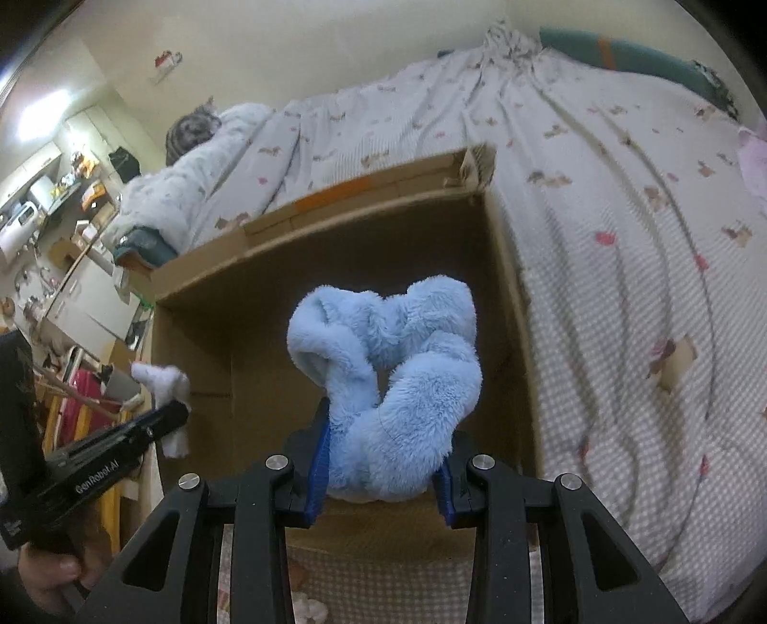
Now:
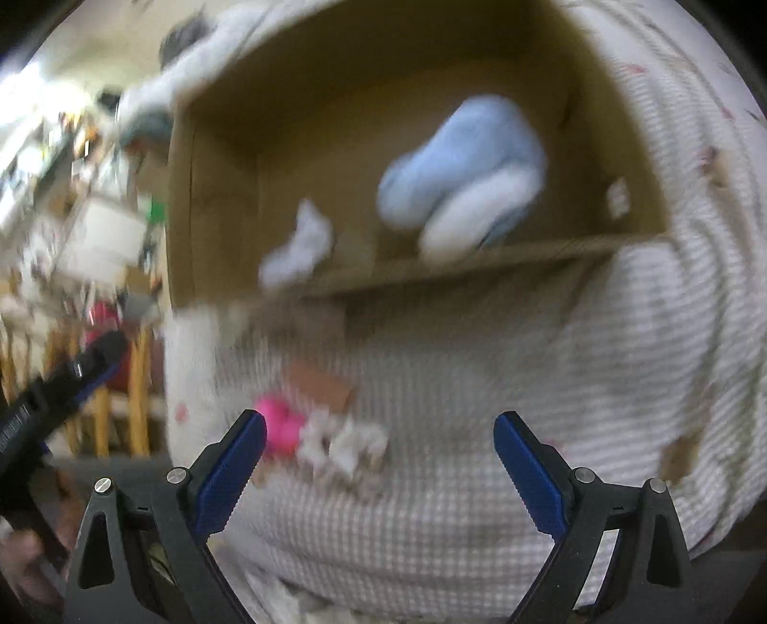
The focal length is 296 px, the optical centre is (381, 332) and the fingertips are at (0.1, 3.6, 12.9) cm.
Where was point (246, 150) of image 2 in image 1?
[220, 340]
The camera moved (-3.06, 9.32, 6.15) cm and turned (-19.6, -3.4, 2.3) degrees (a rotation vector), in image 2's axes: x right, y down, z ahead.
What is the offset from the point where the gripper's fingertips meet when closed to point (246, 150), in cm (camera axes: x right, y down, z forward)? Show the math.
Match in image 1: (220, 340)
Lens distortion: too large to triangulate
Depth ~ 22.1 cm
Right of the camera ~ -12.9 cm
Down from the camera ~ -17.4 cm
Offset = (right, down, depth) - fingertips = (-12.9, -17.4, 22.1) - (0.1, 3.6, 12.9) = (-13.0, -21.0, 9.2) cm
Would the fingertips close on that exact spot? no
